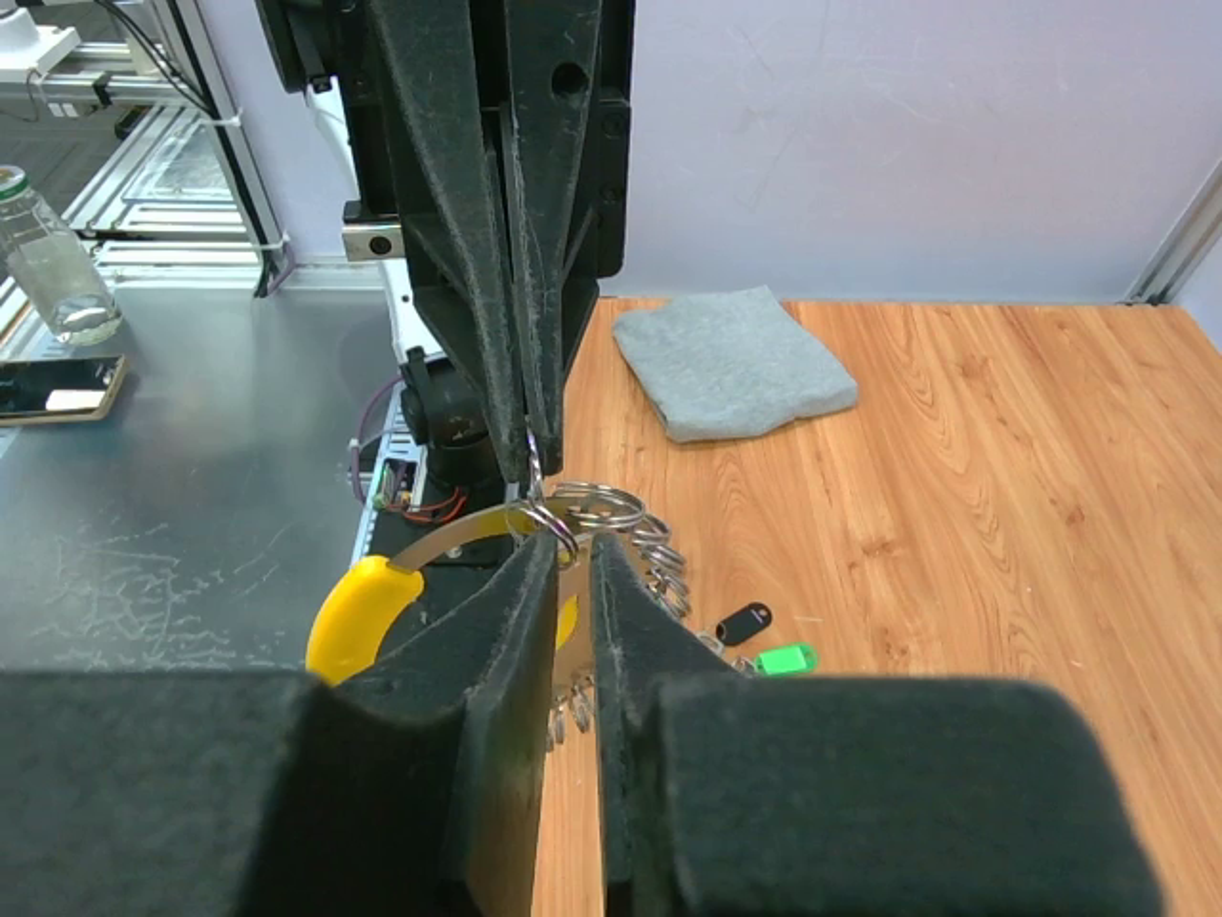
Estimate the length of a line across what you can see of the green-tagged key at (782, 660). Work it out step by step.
Physical size ≈ 4.5 cm
Opposite edges: (757, 660), (816, 660)
Size in the image = 816 - 757 = 59 px
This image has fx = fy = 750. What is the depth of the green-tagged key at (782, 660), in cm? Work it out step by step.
Depth = focal length · physical size / size in the image = 750 · 4.5 / 59 = 57.2 cm
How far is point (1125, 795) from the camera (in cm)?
49.2
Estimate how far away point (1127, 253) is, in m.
0.845
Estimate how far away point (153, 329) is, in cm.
77.3
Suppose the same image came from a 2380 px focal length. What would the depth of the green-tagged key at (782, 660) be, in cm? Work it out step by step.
Depth = focal length · physical size / size in the image = 2380 · 4.5 / 59 = 181.5 cm
